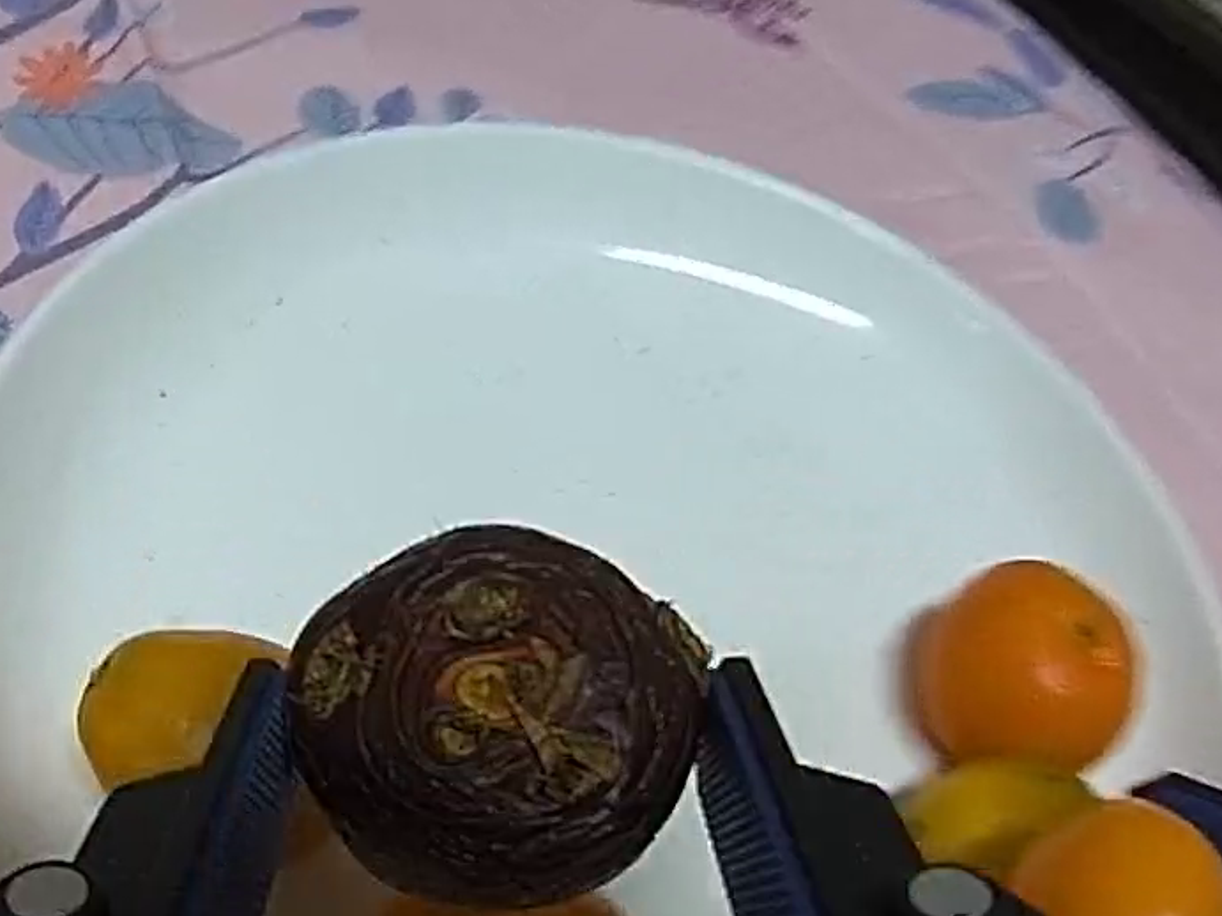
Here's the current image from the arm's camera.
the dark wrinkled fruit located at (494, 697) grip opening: 4.3 centimetres
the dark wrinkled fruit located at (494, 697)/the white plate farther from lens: the white plate
